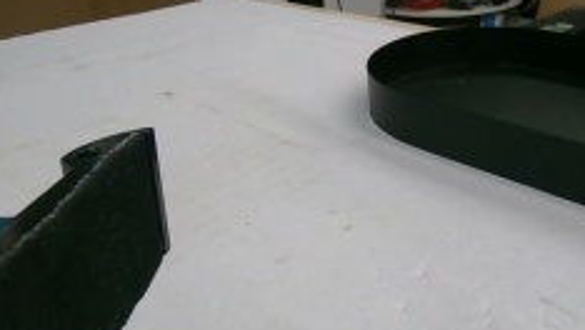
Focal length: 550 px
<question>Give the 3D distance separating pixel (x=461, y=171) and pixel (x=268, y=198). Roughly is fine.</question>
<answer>A string stretched from pixel (x=461, y=171) to pixel (x=268, y=198) would measure 10 centimeters.</answer>
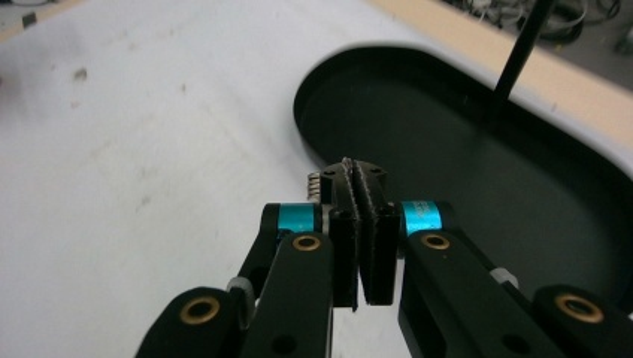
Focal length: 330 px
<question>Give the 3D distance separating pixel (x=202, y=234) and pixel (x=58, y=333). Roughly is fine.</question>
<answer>A string stretched from pixel (x=202, y=234) to pixel (x=58, y=333) would measure 13 centimeters.</answer>
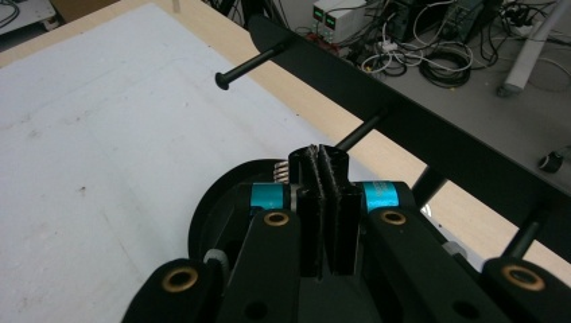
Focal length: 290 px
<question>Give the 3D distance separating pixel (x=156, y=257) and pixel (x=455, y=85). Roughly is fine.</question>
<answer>A string stretched from pixel (x=156, y=257) to pixel (x=455, y=85) would measure 138 centimeters.</answer>
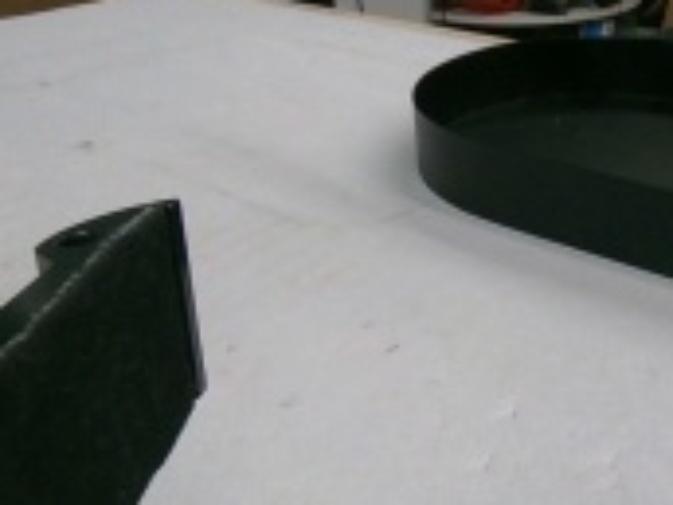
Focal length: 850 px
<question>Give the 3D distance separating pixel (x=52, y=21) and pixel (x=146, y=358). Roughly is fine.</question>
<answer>A string stretched from pixel (x=52, y=21) to pixel (x=146, y=358) would measure 61 centimeters.</answer>
